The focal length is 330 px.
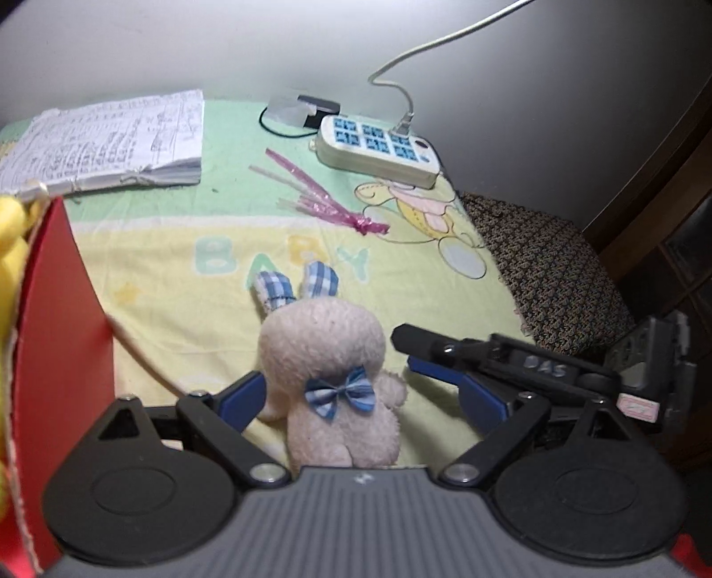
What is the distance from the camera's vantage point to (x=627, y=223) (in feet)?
3.300

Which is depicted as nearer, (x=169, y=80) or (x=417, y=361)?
(x=417, y=361)

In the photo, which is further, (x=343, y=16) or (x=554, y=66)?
(x=554, y=66)

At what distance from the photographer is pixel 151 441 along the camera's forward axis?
2.51 inches

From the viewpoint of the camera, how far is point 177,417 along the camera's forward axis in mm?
82

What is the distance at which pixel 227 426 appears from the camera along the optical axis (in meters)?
0.076

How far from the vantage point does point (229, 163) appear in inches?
13.40

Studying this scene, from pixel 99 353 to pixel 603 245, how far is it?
151.2cm

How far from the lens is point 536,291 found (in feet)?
2.143

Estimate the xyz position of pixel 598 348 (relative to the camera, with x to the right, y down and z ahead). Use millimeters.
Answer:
(595, 137, 697)

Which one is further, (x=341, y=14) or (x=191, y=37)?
(x=341, y=14)

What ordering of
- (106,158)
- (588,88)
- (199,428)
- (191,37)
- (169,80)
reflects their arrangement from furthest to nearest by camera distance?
(588,88), (169,80), (191,37), (106,158), (199,428)

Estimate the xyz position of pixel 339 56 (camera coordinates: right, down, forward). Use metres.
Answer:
(-0.044, -0.374, 0.418)

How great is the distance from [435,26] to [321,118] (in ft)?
0.845

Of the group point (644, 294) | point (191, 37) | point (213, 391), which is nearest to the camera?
point (213, 391)

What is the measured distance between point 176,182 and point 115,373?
207 mm

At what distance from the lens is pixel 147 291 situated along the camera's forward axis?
222 millimetres

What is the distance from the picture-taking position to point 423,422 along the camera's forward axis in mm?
249

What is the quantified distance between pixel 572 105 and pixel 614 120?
21.1cm

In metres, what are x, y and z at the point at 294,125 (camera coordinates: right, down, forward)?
(-0.106, -0.249, 0.432)

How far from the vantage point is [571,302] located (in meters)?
0.698

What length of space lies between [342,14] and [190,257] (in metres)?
0.411
